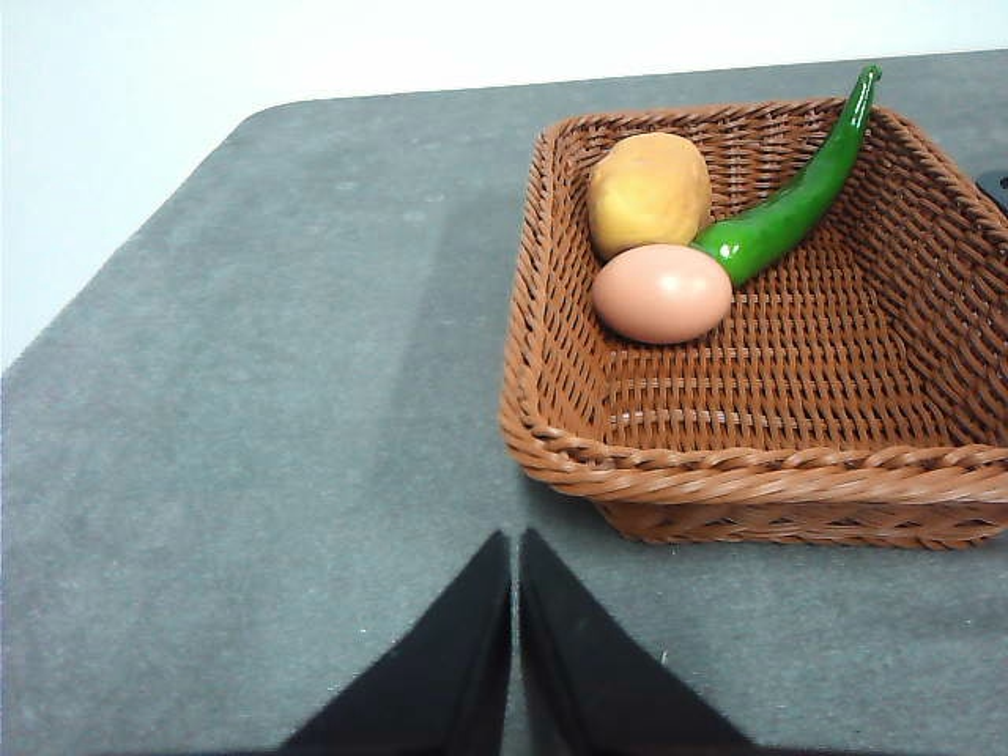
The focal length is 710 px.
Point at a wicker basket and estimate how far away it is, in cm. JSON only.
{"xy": [838, 416], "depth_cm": 28.3}
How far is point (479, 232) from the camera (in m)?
0.451
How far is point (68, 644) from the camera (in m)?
0.239
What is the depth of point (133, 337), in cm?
38.4
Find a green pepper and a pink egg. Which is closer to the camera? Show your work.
Green pepper: at (747, 243), depth ~ 33.7 cm
Pink egg: at (659, 292), depth ~ 29.9 cm
Compare the depths: 29.9 < 33.7
Answer: pink egg
